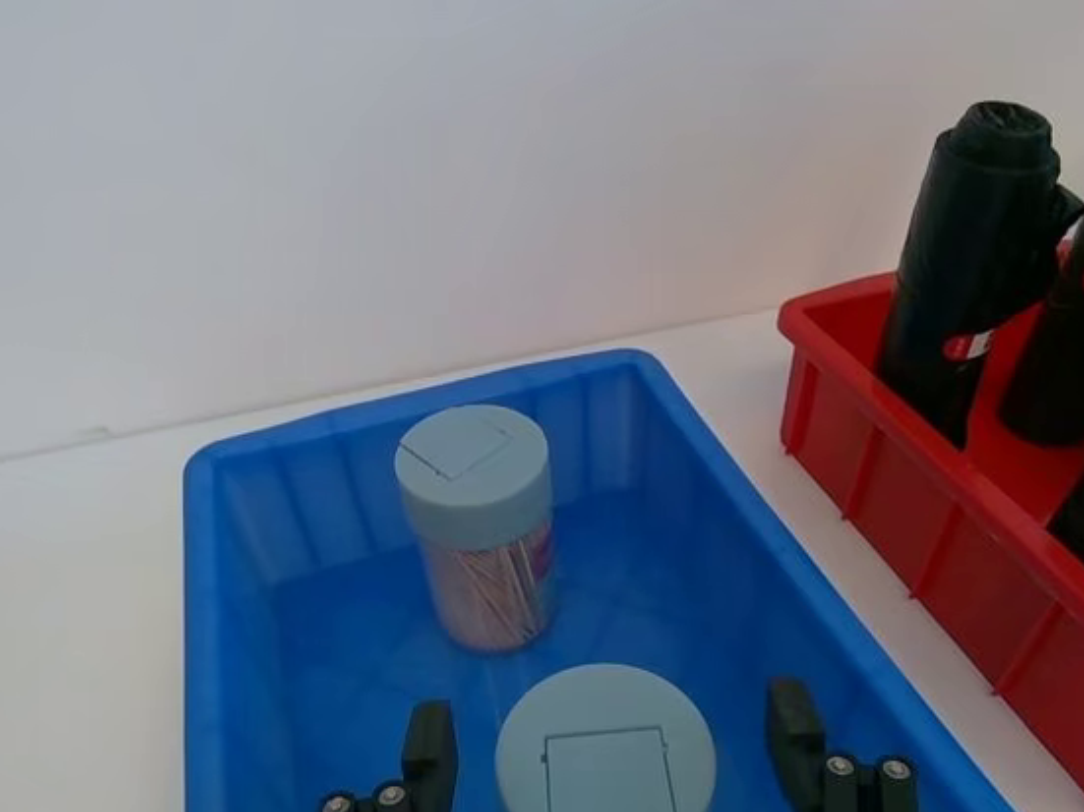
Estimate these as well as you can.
Give your best guess for how wide the matt pale blue plastic lid near (471, 463) is.
Options: 9.1 cm | 4.4 cm
4.4 cm
Quick one: depth of the blue box?
Options: 15.3 cm | 53.0 cm | 28.5 cm | 98.5 cm
28.5 cm
Find the real distance, not the image one, between the black roll near (992, 217) and the blue box near (313, 638).
Options: 57.9 cm | 84.5 cm | 27.1 cm | 39.6 cm
27.1 cm
